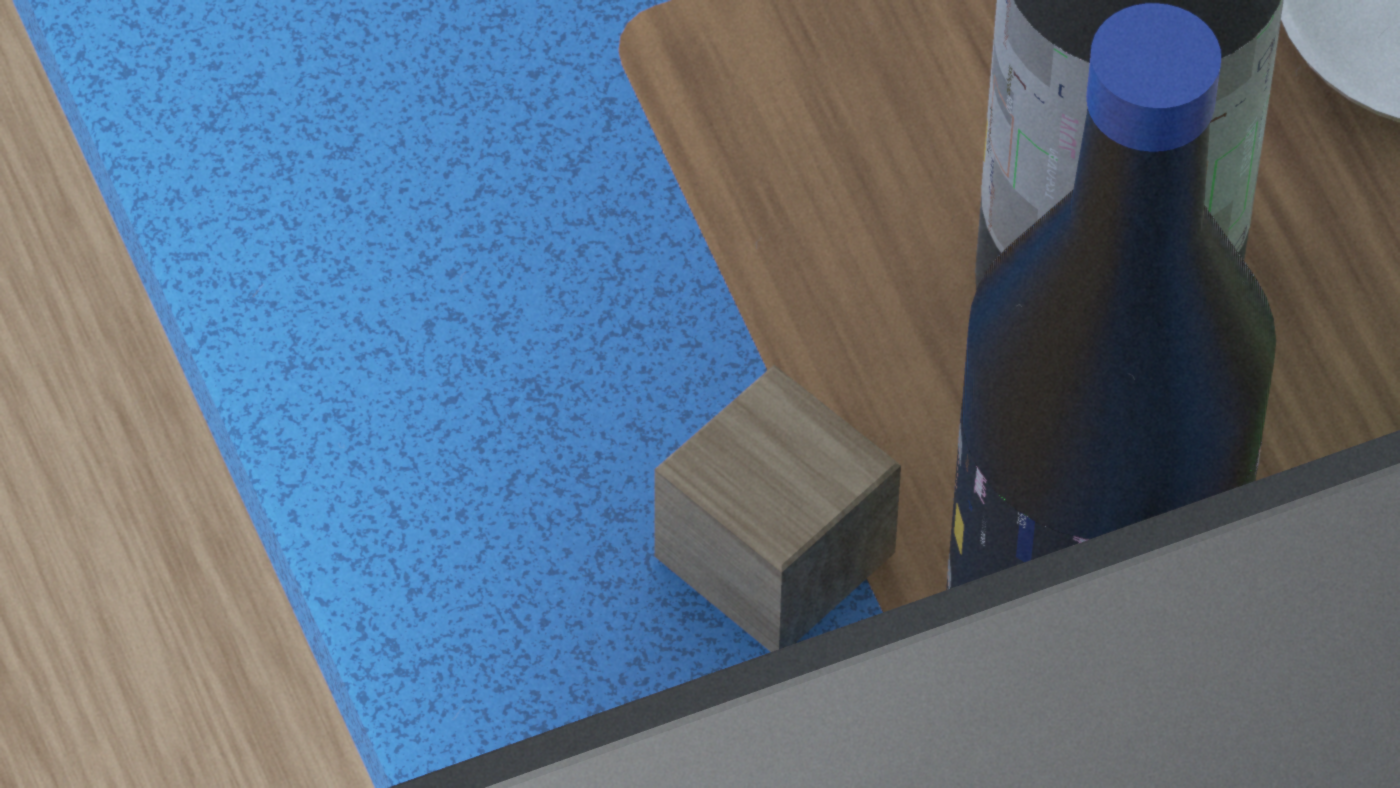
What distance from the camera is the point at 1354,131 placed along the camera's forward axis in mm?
1704

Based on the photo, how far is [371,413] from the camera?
5.408ft

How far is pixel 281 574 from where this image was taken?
164.2 centimetres

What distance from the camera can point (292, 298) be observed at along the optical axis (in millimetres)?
1670

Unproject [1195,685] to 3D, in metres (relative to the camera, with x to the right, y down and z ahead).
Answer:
(0.093, 0.055, 1.095)

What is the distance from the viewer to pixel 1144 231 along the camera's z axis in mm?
1376

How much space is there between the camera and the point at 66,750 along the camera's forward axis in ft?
8.68

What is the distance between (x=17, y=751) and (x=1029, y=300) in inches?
51.41

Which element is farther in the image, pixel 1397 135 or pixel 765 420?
pixel 1397 135

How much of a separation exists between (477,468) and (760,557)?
0.11m

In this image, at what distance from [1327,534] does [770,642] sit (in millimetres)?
543

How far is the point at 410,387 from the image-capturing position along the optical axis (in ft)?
5.42

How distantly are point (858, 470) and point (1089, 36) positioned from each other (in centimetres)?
14.2

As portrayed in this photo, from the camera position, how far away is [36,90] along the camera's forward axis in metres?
2.85

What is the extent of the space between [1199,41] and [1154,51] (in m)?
0.01

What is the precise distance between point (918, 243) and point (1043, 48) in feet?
0.50

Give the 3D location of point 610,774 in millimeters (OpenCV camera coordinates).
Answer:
(-16, 67, 1032)

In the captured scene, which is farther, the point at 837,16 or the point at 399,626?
the point at 837,16

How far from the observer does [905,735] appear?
1.06m

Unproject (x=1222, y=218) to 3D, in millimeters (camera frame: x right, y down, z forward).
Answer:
(143, -48, 1601)
